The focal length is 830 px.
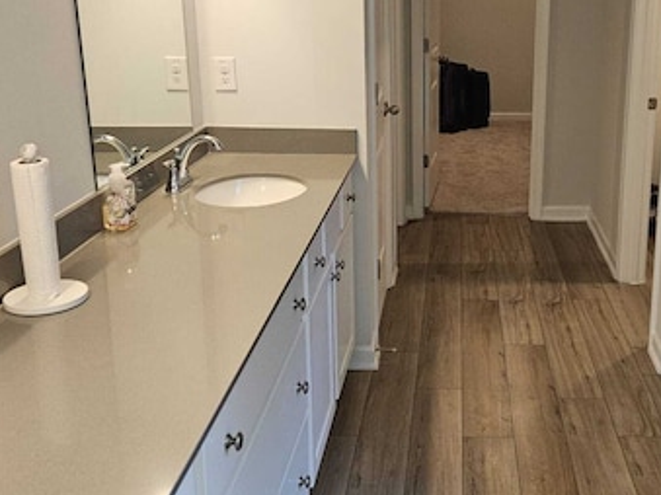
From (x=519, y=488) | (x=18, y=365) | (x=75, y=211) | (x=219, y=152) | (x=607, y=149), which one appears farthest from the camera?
(x=607, y=149)

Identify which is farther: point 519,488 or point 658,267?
point 658,267

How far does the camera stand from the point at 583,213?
5026 mm

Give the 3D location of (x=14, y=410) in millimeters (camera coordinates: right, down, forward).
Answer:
(-497, 257, 1414)

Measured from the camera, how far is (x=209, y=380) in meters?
1.47

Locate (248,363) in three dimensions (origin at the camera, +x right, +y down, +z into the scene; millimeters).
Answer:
(-151, 219, 1621)

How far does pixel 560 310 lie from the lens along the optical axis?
3754 mm

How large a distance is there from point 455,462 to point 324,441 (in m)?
0.44

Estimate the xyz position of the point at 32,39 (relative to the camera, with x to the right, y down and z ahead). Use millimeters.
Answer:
(-660, -467, 1925)

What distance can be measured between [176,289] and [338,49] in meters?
1.36

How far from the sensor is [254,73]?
299 centimetres

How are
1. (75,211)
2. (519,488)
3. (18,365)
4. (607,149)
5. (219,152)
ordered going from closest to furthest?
(18,365), (75,211), (519,488), (219,152), (607,149)

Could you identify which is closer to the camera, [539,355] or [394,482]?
[394,482]

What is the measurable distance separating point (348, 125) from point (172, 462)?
1931 millimetres

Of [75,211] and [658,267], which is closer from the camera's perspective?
[75,211]

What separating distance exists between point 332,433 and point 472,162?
13.9ft

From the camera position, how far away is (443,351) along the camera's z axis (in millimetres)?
3404

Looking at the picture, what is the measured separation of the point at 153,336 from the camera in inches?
64.9

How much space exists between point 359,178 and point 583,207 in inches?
96.1

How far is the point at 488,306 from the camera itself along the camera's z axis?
12.6 feet

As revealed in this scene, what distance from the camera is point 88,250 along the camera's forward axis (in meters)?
2.14

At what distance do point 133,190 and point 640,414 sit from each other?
1.89 meters

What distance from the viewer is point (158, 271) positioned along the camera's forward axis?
1.97 meters
